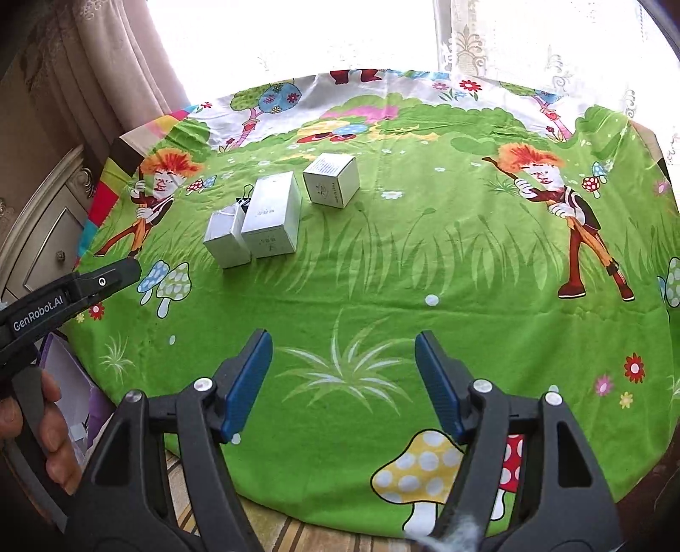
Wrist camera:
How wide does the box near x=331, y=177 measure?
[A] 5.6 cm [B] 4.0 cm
[A]

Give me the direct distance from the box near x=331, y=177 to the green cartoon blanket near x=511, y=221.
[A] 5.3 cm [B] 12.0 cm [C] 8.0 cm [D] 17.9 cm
[D]

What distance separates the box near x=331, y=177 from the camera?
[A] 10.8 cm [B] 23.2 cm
[B]

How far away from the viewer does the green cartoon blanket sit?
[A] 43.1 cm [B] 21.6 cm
[B]

